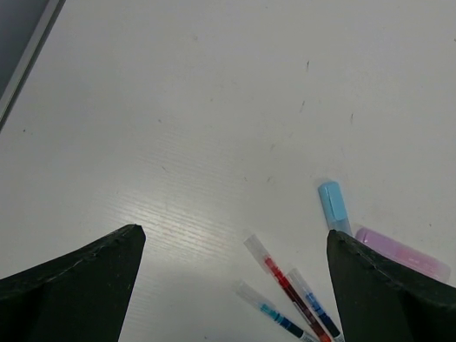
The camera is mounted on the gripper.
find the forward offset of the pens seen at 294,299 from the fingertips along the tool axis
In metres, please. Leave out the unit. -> 0.065
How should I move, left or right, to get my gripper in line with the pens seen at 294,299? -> right
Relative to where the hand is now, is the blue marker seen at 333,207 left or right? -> right
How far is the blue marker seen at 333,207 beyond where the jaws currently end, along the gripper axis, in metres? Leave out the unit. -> 0.153
